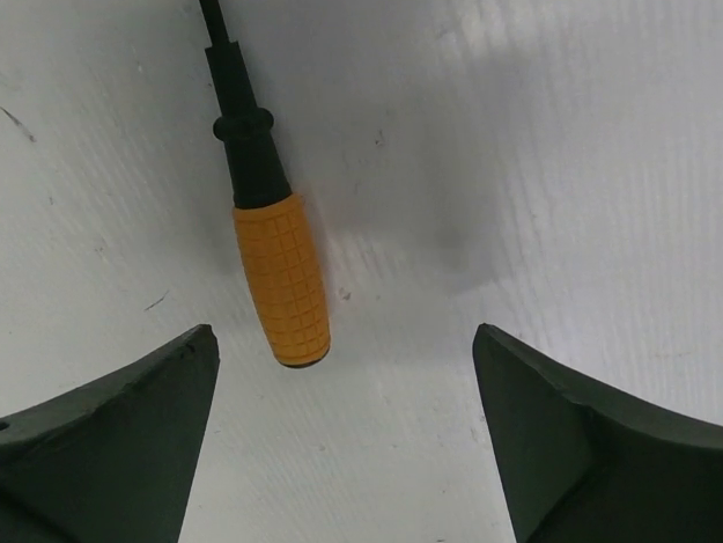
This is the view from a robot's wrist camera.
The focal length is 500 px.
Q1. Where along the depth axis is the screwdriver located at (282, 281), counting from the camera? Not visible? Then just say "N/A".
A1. 14.3 centimeters

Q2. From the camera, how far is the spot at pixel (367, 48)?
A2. 12.9 centimeters

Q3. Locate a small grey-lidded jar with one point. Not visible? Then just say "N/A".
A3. N/A

